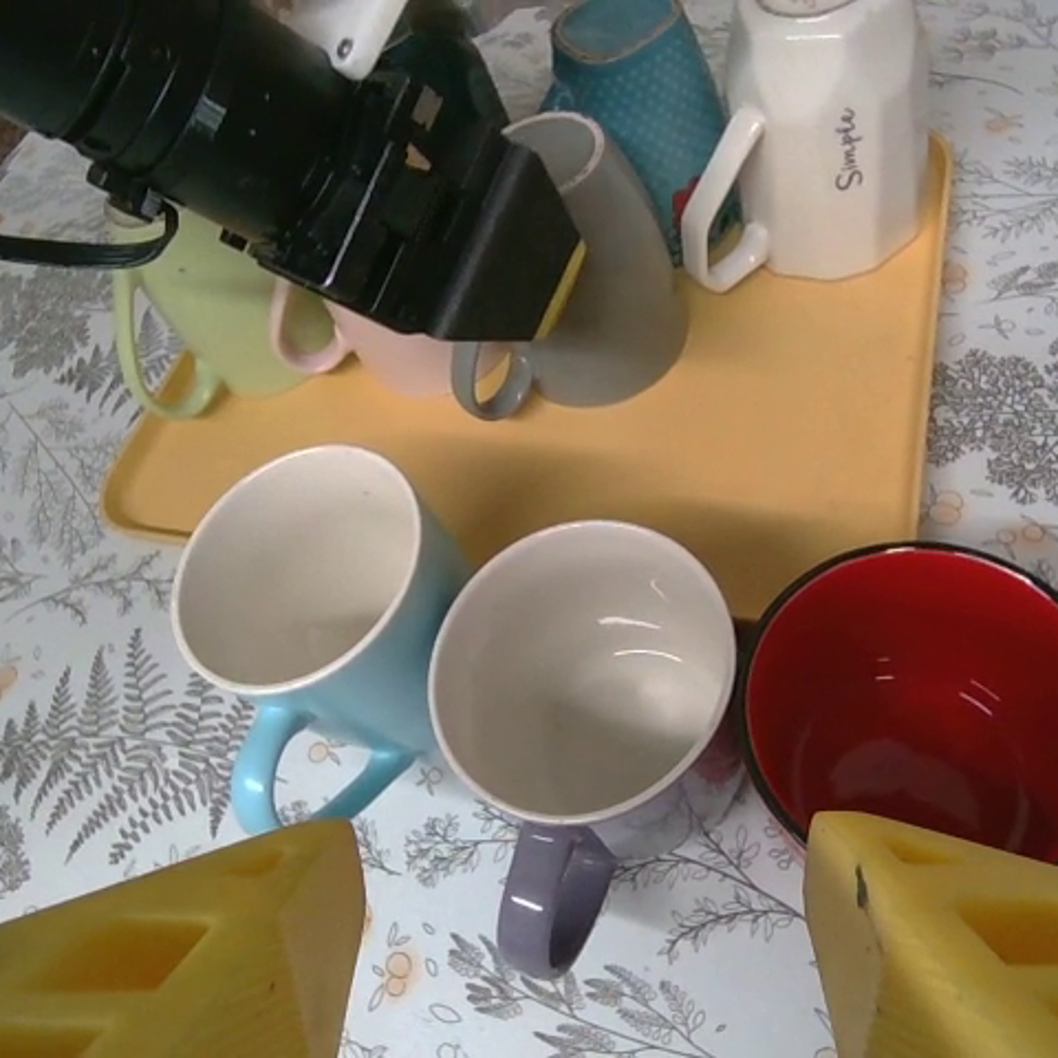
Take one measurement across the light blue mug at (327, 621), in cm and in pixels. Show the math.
Actual size ≈ 11.5 cm
Edge pixels: (273, 461), (385, 789)
Size in the image = √((385 - 273)² + (789 - 461)²) = 347 px
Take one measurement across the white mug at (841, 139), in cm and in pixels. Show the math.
Actual size ≈ 8.3 cm
Edge pixels: (726, 139), (926, 139)
Size in the image = 926 - 726 = 200 px
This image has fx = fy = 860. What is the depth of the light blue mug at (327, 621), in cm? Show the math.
Distance = focal length · actual size / size in the image = 860 · 11.5 / 347 = 28.5 cm
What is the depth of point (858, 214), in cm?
35.4
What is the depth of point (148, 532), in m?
0.412
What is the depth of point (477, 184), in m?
0.243
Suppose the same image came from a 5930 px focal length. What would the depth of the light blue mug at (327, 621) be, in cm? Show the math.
Distance = focal length · actual size / size in the image = 5930 · 11.5 / 347 = 196.5 cm
